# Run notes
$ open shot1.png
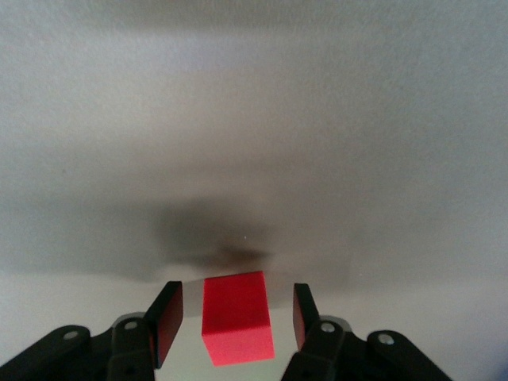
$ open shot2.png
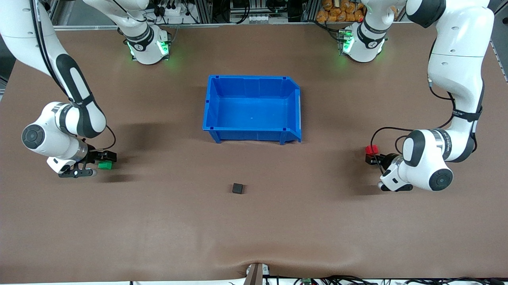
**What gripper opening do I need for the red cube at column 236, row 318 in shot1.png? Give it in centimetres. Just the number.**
3.5

